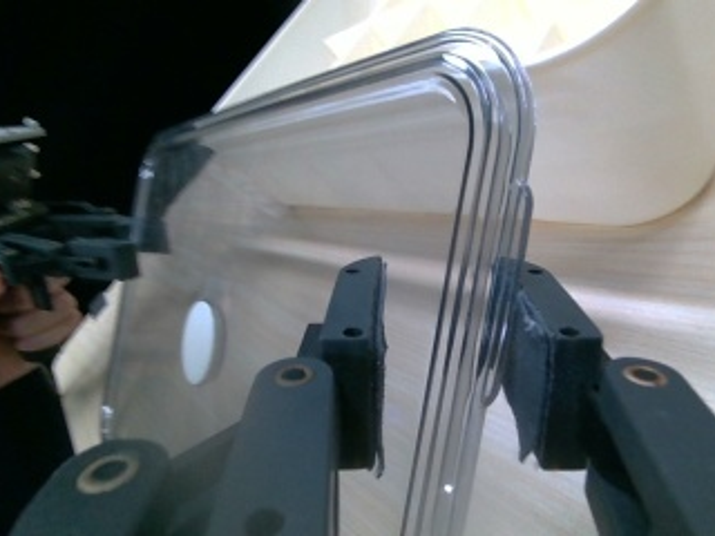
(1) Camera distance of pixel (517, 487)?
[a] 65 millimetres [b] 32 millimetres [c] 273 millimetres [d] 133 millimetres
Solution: d
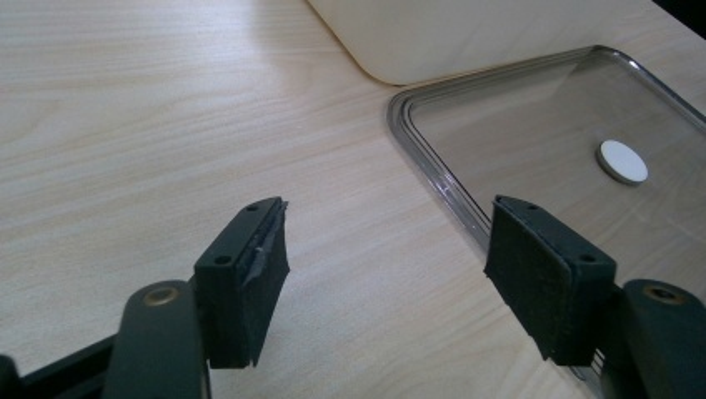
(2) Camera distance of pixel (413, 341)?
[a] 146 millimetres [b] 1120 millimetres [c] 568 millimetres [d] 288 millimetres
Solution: a
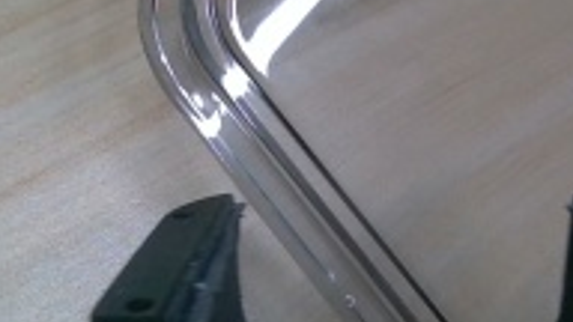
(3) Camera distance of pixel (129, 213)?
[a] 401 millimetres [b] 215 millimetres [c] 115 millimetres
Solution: c
